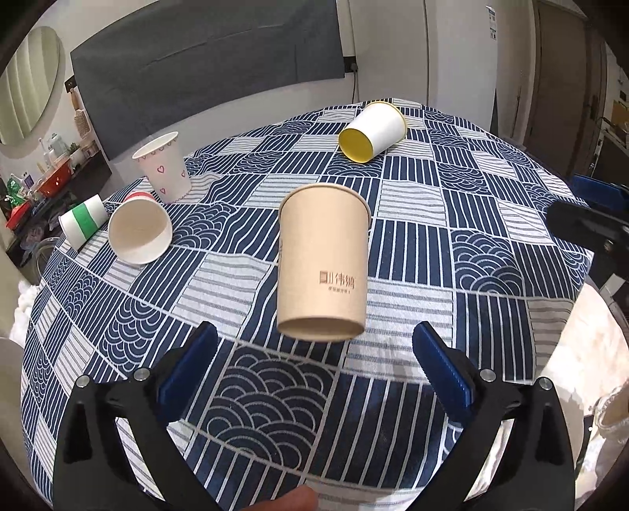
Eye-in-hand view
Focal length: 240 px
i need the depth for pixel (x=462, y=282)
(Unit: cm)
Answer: I'd say 17 cm.
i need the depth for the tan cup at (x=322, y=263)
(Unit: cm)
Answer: I'd say 13 cm.
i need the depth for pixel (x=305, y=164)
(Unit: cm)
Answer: I'd say 32 cm.
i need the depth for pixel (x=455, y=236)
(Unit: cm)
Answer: I'd say 20 cm.
